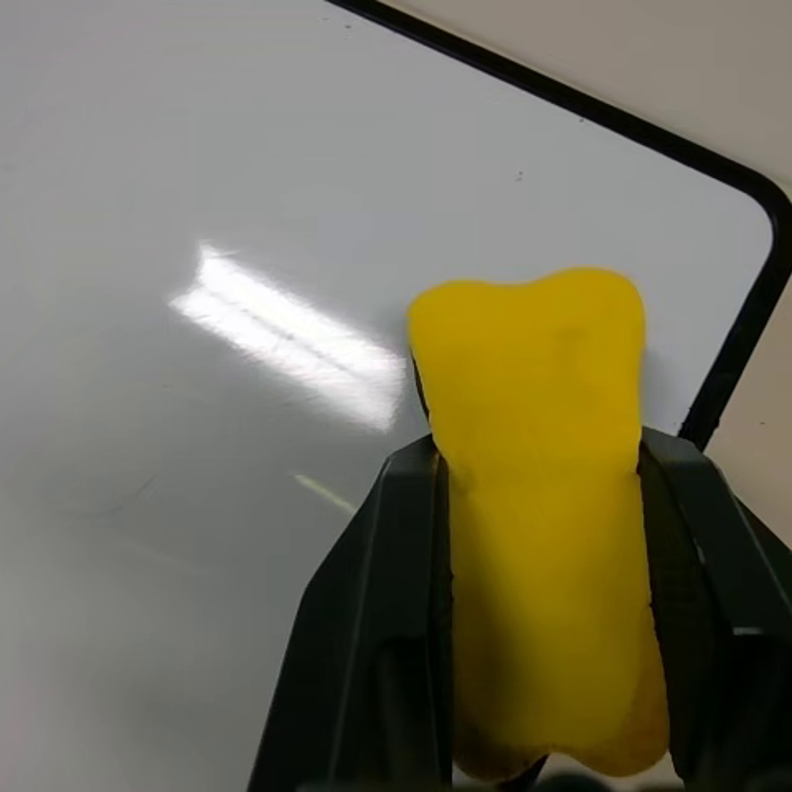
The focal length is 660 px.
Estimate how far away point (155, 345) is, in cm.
12.5
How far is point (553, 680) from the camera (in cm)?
8.1
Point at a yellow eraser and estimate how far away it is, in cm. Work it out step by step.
Location: (528, 367)
Opposite edges: (524, 284), (551, 751)
Size in the image = √((551 - 524)² + (751 - 284)²) = 468 px
Real size ≈ 6.6 cm
Distance = focal length · real size / size in the image = 660 · 6.6 / 468 = 9.3 cm
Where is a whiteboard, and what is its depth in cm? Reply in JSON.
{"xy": [150, 388], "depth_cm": 12.3}
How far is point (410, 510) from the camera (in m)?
0.075
